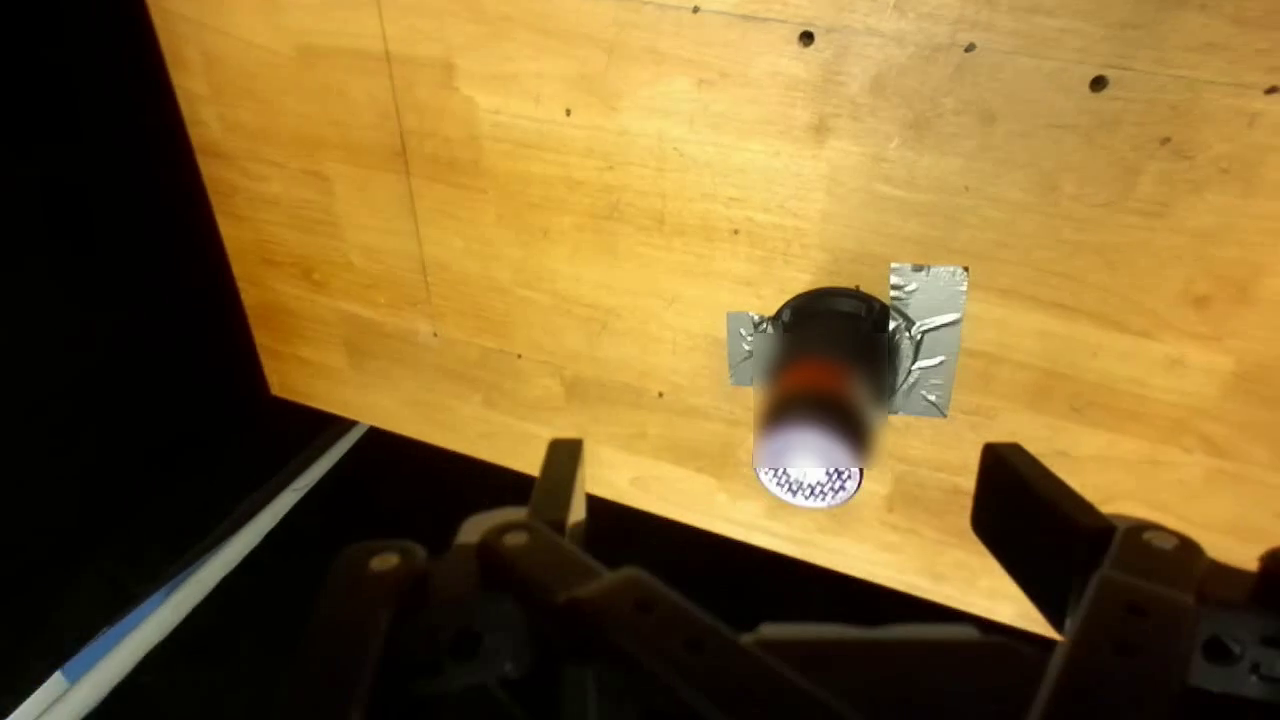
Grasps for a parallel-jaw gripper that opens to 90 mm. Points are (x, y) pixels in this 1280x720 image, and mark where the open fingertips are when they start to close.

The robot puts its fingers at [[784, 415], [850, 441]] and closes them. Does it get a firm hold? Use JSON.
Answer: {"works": false, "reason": "too_narrow"}

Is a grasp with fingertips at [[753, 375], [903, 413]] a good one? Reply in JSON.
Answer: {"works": false, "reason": "slips"}

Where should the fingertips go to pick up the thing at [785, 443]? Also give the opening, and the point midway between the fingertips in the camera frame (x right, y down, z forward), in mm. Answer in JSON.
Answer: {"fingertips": [[747, 408], [891, 446]], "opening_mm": 90, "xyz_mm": [108, 39, 457]}

